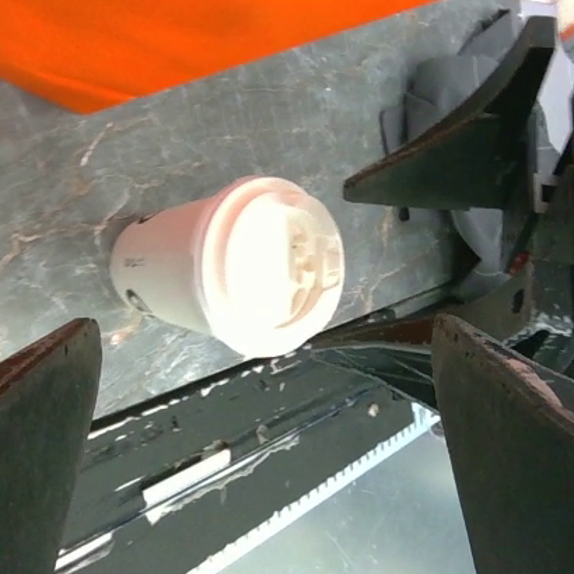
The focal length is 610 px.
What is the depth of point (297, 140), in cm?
47.1
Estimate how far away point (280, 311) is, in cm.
29.5
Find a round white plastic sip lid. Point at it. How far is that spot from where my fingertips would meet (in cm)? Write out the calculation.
Where the fingertips would meet: pixel (263, 332), depth: about 14.9 cm
Round white plastic sip lid: pixel (272, 268), depth: about 29.1 cm
Ahead = object depth - fingertip depth = 29.1 - 14.9 = 14.2 cm
Right of the fingertips: about 0.2 cm
Down from the fingertips: about -1.3 cm
Straight-line distance = sqrt(ahead^2 + right^2 + down^2) = sqrt(14.2^2 + 0.2^2 + (-1.3)^2) = 14.3 cm
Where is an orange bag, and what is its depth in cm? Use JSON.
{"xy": [111, 9], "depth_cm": 21.1}
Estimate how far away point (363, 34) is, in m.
0.530
